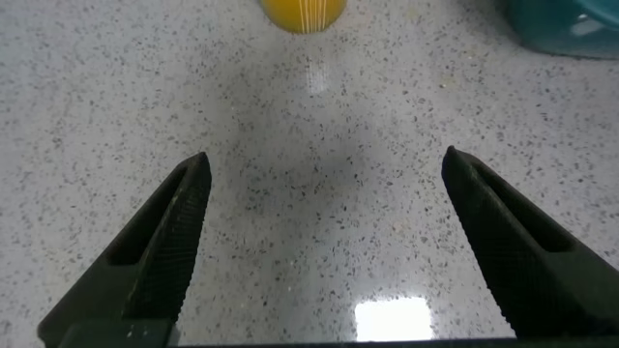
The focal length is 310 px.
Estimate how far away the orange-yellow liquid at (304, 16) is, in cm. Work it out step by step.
Actual span ≈ 5.4 cm
Edge pixels: (269, 16), (338, 16)
Span in the image = 338 - 269 = 69 px
Distance from the camera = focal length · actual span / span in the image = 310 · 5.4 / 69 = 24.3 cm
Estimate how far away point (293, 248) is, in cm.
23.0
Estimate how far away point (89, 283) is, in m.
0.069
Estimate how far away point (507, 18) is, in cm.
24.6
